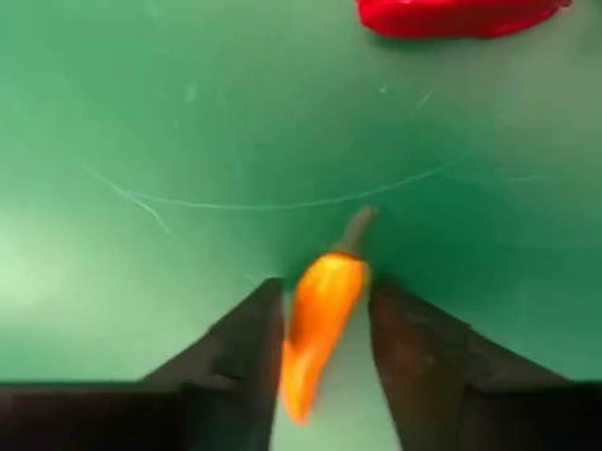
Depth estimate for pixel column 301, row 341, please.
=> 3.8in
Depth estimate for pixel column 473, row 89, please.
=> 3.4in
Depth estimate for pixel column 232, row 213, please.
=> 4.3in
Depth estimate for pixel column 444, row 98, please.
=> 3.5in
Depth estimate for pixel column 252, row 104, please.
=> 4.0in
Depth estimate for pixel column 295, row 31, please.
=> 3.7in
